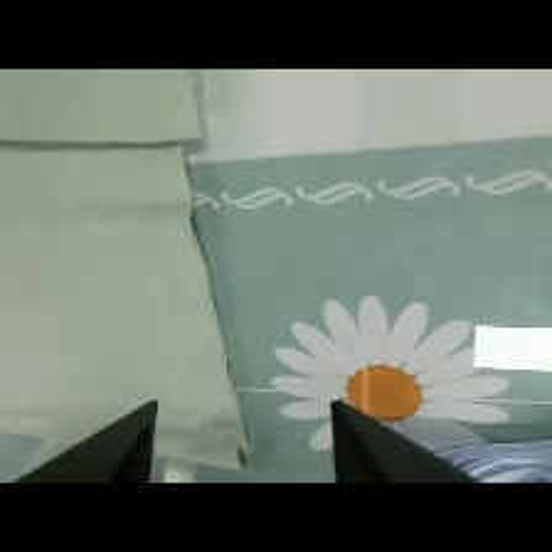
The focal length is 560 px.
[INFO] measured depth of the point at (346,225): 26.2 centimetres
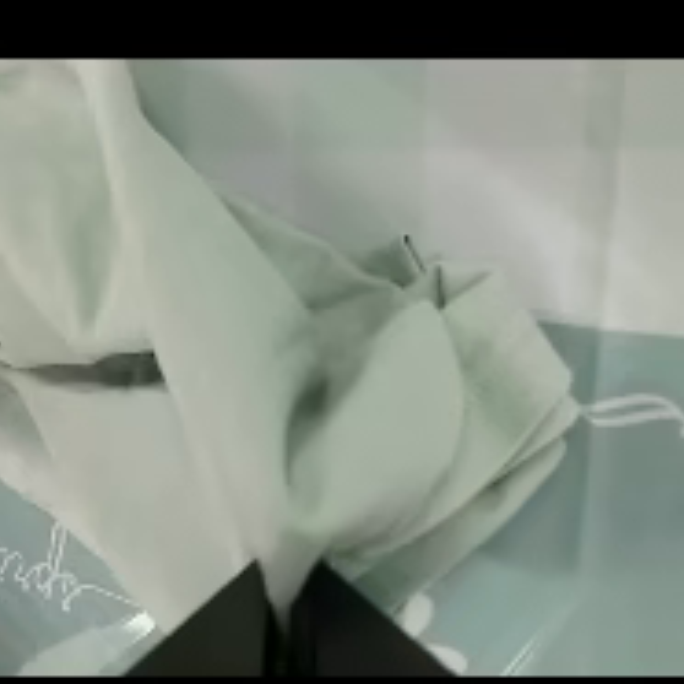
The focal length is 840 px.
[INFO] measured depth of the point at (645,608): 21.1 centimetres
